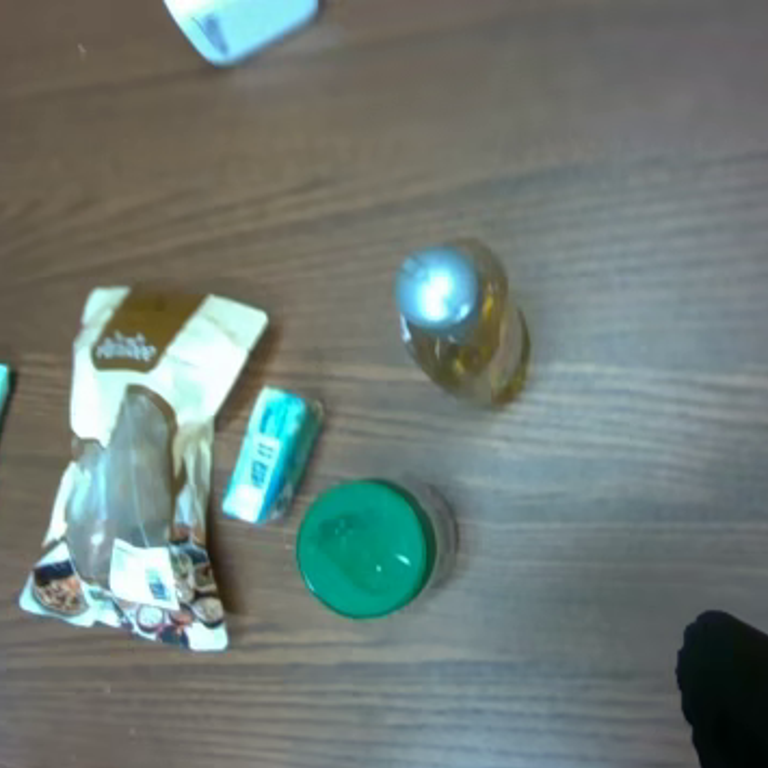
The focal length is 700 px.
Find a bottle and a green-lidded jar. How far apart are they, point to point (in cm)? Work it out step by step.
Bottle: at (466, 334), depth: about 27.4 cm
Green-lidded jar: at (379, 537), depth: about 33.2 cm
Difference across the image: about 9.7 cm
Depth difference = 33.2 - 27.4 = 5.8 cm
Total distance = sqrt(difference across the image^2 + depth difference^2) = sqrt(9.7^2 + 5.8^2) = 11.3 cm
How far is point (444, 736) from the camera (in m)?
0.390
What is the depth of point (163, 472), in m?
0.427
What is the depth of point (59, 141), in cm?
53.1
